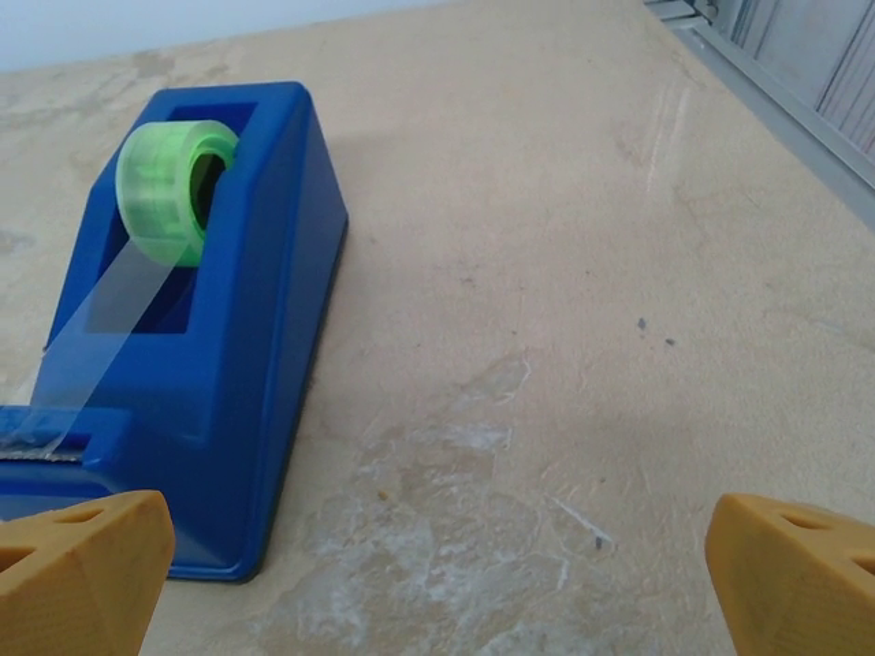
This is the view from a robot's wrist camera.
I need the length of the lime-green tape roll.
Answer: around 3.9 cm
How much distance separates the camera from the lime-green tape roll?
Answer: around 14.4 cm
